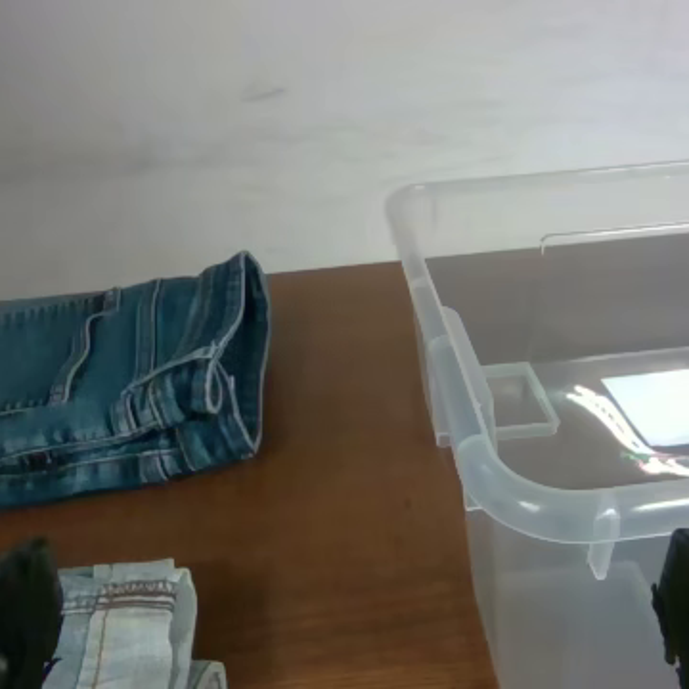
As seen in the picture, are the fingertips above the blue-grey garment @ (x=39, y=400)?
No

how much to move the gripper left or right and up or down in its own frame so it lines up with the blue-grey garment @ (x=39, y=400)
Left by 20 centimeters and down by 13 centimeters

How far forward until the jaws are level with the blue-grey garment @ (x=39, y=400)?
26 centimeters

